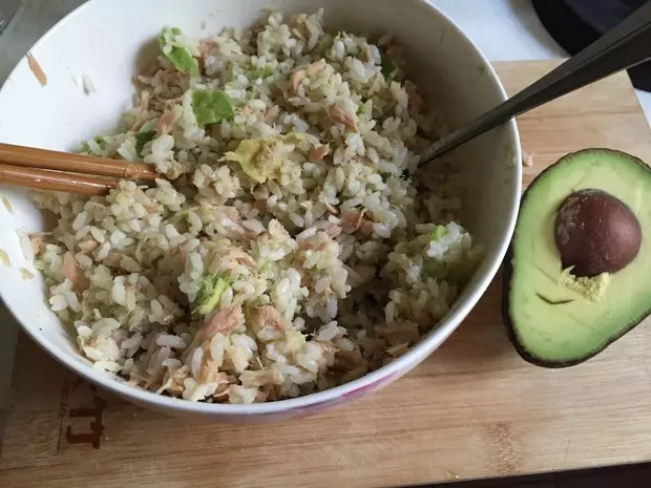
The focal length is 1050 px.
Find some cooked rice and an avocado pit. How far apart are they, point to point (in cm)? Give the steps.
Cooked rice: pixel (260, 220), depth ~ 40.1 cm
Avocado pit: pixel (595, 233), depth ~ 40.8 cm
Offset across the image ~ 13.0 cm
Depth offset = 40.8 - 40.1 = 0.7 cm
Total distance = sqrt(offset across the image**2 + depth offset**2) = sqrt(13.0**2 + 0.7**2) = 13.0 cm
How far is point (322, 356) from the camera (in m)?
0.373
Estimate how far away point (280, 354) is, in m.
0.367
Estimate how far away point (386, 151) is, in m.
0.409
